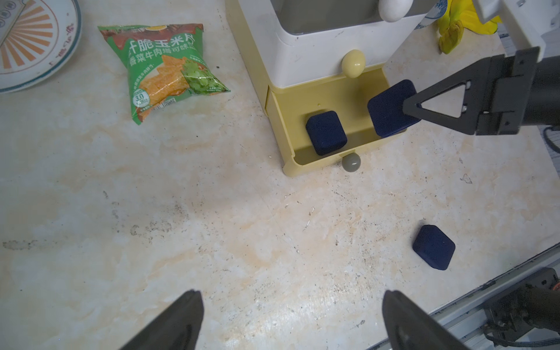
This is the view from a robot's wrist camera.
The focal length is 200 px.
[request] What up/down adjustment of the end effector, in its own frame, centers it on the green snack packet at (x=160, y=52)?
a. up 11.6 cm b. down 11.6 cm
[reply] a.
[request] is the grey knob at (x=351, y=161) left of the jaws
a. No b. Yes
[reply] a.
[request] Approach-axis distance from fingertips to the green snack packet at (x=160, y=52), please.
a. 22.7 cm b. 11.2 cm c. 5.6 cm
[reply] a.
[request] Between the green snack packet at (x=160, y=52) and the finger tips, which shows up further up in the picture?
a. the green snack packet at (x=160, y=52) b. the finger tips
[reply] a.
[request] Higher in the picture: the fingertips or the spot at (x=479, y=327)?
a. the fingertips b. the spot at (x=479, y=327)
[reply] a.
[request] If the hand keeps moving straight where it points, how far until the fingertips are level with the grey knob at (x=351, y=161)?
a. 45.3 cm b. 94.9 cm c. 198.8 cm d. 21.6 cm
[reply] d.
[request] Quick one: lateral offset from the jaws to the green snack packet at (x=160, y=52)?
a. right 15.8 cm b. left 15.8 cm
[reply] b.
